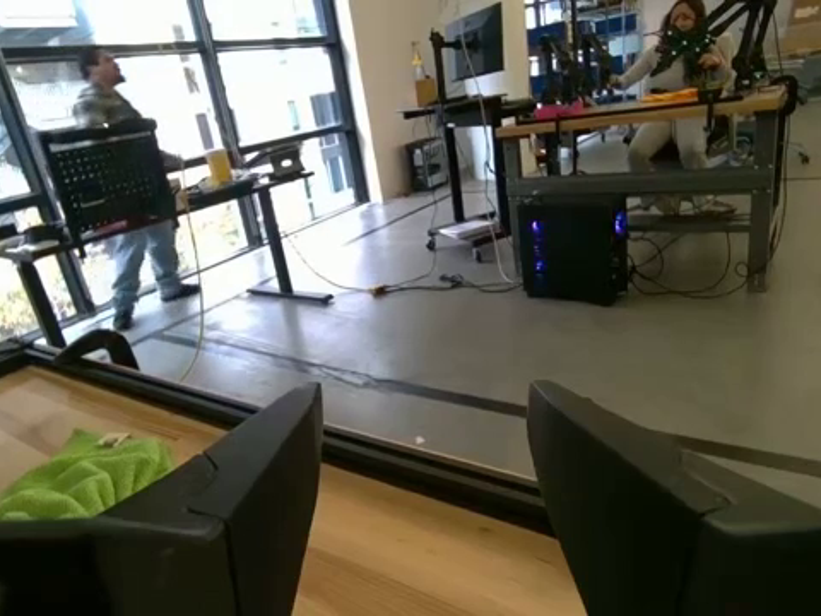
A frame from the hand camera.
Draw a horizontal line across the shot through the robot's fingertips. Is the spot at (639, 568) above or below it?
below
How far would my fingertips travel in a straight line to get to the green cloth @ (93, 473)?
14.3 inches
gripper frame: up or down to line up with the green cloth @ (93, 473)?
down
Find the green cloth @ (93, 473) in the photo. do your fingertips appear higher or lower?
higher
